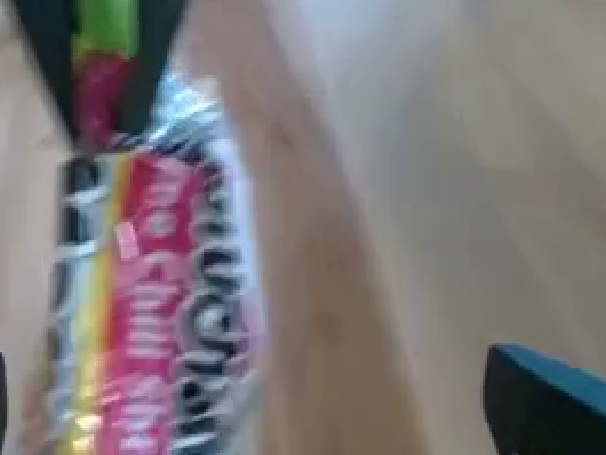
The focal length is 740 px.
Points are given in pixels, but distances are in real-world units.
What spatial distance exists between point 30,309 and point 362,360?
12.6 cm

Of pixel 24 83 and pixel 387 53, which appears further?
pixel 24 83

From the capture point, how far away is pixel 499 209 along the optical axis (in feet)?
0.825

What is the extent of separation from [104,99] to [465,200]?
16.8 cm

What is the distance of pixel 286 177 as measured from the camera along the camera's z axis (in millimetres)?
283

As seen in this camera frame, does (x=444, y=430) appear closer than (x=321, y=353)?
Yes

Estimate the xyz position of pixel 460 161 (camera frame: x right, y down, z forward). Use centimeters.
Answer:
(5.3, -2.3, 26.9)

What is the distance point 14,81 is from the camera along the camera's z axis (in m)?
0.379

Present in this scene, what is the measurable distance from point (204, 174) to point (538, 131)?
18.5 centimetres

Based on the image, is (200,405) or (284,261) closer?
(200,405)

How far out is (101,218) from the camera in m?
0.104

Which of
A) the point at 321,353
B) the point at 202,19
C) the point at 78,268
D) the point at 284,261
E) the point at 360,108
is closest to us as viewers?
the point at 78,268

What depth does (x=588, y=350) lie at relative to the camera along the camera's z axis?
212 millimetres

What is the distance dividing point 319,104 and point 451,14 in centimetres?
7.0

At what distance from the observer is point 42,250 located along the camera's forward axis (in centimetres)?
28.7

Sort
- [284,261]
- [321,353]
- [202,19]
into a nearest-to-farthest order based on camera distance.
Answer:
[321,353] → [284,261] → [202,19]

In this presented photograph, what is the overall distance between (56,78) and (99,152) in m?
0.017

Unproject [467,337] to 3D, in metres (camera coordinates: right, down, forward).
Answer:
(0.046, 0.032, 0.222)

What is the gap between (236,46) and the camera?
1.144ft

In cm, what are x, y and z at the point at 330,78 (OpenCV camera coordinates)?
(1.0, -6.2, 31.7)

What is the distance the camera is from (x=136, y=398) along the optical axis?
0.100 meters

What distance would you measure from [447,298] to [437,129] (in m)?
0.076

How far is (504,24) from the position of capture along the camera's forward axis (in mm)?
313
